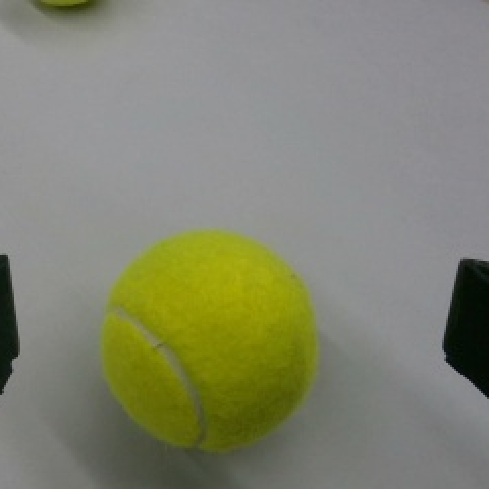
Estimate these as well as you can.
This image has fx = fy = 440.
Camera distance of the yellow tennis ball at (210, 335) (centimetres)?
Maybe 10.7 cm.

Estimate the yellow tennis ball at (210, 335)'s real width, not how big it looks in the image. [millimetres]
I'd put it at 60 mm.

